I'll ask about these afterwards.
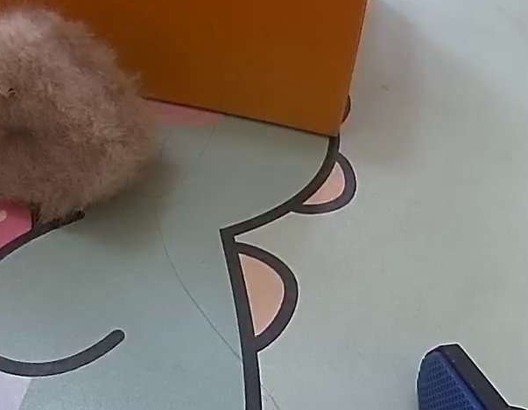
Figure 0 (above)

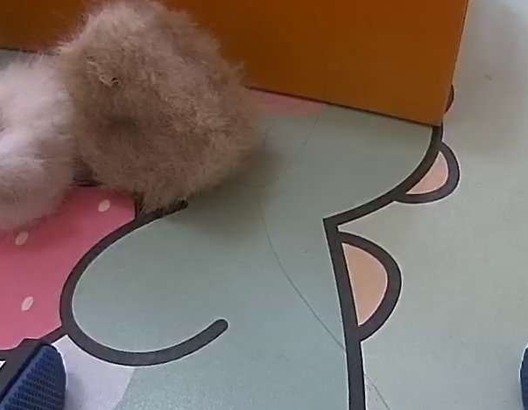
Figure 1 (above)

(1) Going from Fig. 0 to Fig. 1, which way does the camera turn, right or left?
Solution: left
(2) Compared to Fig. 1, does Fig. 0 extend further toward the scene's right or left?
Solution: right
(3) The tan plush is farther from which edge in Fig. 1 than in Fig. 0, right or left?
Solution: left
